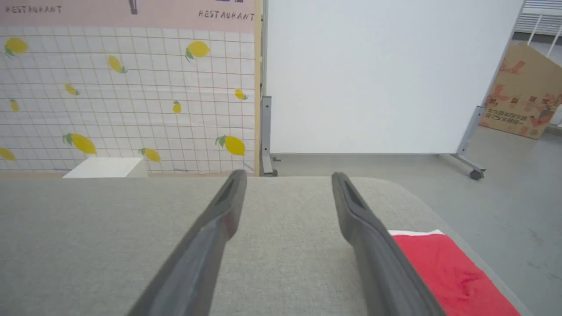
Of the two, the point at [291, 159] and the point at [206, 135], which is closest to the camera?
(1) the point at [206, 135] (2) the point at [291, 159]
Answer:
1
Measure the straight-line distance from the point at [374, 63] to the point at [307, 108].
(1) 17 cm (2) 8 cm (3) 35 cm
Answer:
3
i need the depth for the point at [306, 161]
(1) 13 cm (2) 27 cm (3) 116 cm (4) 56 cm
Answer:
3
For this image, is the point at [374, 63] less than 60 cm away from the camera?
(1) No (2) Yes
Answer:
1
Calculate the distance from the point at [250, 264] to the point at [306, 161].
(1) 94 cm (2) 47 cm (3) 23 cm
Answer:
1
What is the direct line distance between the point at [450, 166] and the point at [206, 135]?
(1) 131 cm (2) 271 cm
Answer:
1
Which one's nearer, the point at [307, 108] or the point at [250, 264]?
(1) the point at [250, 264] (2) the point at [307, 108]
Answer:
1
